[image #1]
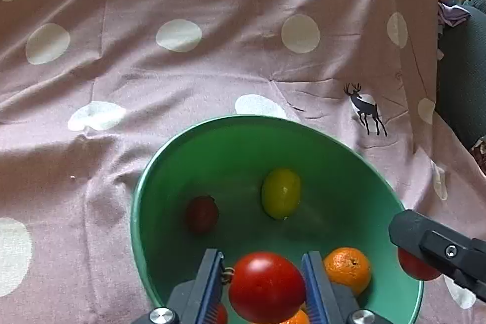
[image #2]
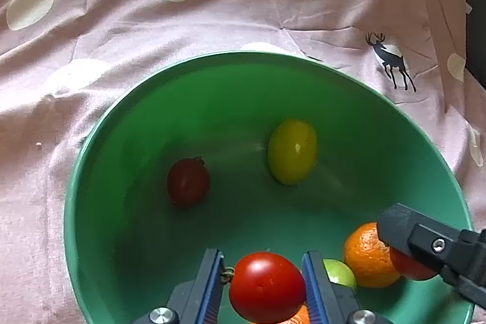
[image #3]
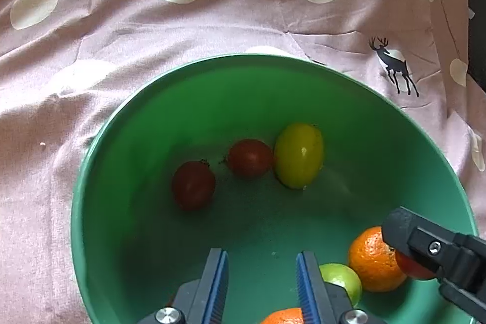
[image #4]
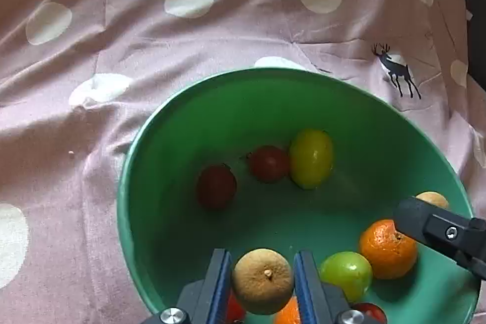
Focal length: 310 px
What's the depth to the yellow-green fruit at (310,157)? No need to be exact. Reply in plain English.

Relative to the camera, the yellow-green fruit at (310,157) sits at a depth of 23cm.

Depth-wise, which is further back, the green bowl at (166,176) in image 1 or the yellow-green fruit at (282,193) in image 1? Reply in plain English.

Given the green bowl at (166,176) in image 1 and the yellow-green fruit at (282,193) in image 1, the farther one from the lens is the yellow-green fruit.

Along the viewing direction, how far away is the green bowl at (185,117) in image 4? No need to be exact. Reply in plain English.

The z-distance from the camera to the green bowl at (185,117) in image 4 is 18cm.

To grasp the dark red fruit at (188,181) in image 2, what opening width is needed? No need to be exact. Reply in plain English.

Measured across, the dark red fruit at (188,181) in image 2 comes to 3cm.

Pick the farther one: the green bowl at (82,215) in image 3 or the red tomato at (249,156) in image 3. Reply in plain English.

Of the green bowl at (82,215) in image 3 and the red tomato at (249,156) in image 3, the one farther from the camera is the red tomato.

